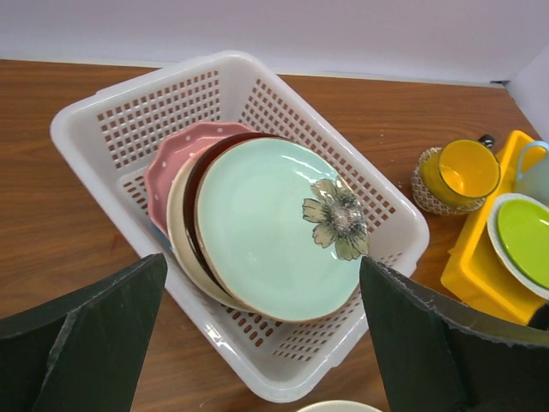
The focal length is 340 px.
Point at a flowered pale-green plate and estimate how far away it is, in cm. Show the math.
Location: (283, 233)
Edge pixels: (224, 154), (338, 306)
Apparent size = sqrt((338 - 224)**2 + (306 - 154)**2) = 190 px
Physical size ~ 18.9 cm
Depth = focal length * physical size / apparent size = 340 * 18.9 / 190 = 33.8 cm
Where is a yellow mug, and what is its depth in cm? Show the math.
Location: (461, 173)
Edge pixels: (429, 189), (494, 155)
Apparent size = sqrt((494 - 429)**2 + (189 - 155)**2) = 73 px
Physical size ~ 9.8 cm
Depth = focal length * physical size / apparent size = 340 * 9.8 / 73 = 45.6 cm
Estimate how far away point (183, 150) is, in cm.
41.0
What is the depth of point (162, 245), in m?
0.381
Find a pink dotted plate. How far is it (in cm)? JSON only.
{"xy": [184, 143], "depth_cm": 41.0}
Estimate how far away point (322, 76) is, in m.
0.630
